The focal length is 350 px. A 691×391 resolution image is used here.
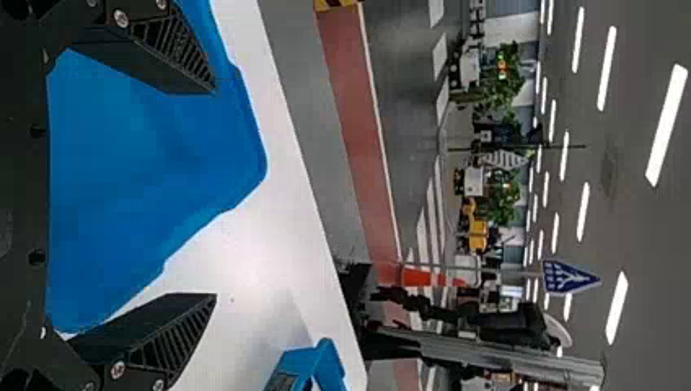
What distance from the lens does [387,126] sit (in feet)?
12.373

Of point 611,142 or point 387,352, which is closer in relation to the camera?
point 387,352

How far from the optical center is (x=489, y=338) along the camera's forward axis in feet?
6.123

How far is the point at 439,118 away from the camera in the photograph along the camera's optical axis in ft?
23.524

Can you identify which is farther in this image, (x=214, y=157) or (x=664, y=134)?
(x=664, y=134)

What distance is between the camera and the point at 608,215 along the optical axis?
5281 mm

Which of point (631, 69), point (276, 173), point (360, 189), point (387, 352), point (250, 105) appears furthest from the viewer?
point (631, 69)

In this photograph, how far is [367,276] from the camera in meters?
2.159

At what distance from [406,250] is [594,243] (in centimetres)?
366.7

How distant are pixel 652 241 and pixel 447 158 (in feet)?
13.667

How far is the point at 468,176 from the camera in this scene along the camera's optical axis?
30.531 feet

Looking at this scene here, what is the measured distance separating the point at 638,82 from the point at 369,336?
4.736 m

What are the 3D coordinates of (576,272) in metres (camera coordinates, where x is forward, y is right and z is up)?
(3.355, 2.208, -0.757)

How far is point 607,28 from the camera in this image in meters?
5.492

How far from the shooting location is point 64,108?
272 mm

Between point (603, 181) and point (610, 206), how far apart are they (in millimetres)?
473

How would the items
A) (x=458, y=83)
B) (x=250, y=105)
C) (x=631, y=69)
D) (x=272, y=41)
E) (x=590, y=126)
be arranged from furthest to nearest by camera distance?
(x=458, y=83), (x=590, y=126), (x=631, y=69), (x=272, y=41), (x=250, y=105)

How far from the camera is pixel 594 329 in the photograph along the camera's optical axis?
5.835 meters

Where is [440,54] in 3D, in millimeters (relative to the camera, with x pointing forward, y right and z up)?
(7332, 1980, 2918)

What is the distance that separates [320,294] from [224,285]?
0.272 meters

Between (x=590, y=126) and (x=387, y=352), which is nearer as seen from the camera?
(x=387, y=352)

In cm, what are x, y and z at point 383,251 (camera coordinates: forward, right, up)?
(366.6, 39.3, -59.8)

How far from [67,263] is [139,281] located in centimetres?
5.1
